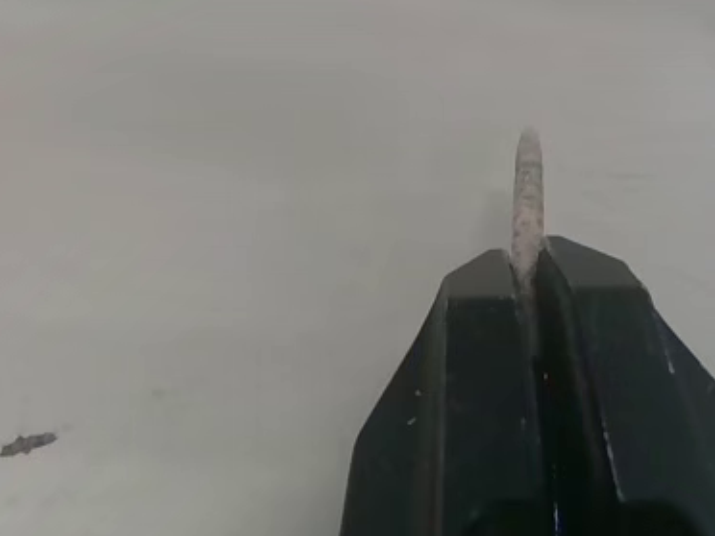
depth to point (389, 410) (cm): 7.1
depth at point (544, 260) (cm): 8.6
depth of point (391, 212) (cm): 14.5
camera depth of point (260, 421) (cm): 12.3
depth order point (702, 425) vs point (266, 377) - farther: point (266, 377)
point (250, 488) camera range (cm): 11.7
